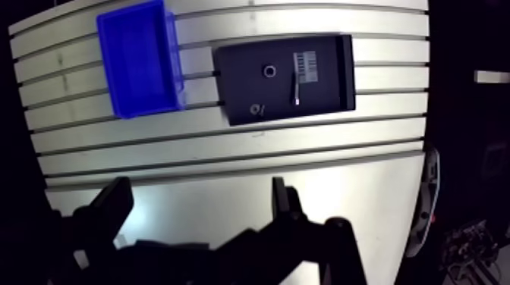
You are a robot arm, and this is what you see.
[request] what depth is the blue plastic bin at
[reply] approximately 0.424 meters
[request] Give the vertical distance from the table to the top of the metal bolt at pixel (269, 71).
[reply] approximately 0.018 meters
